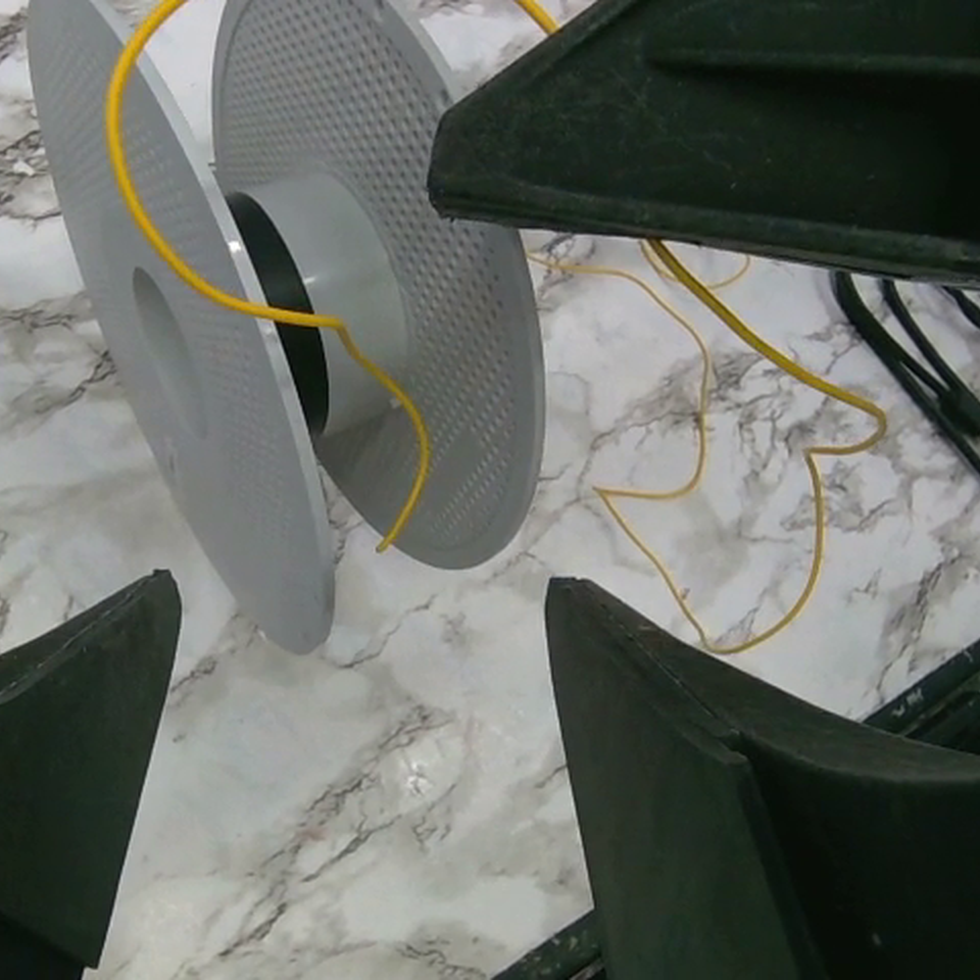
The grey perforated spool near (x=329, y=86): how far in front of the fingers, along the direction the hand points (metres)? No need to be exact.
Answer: 0.15
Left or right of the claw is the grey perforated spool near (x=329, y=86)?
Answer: left
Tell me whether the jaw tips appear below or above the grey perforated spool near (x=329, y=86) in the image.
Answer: below
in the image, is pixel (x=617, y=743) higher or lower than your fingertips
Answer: lower
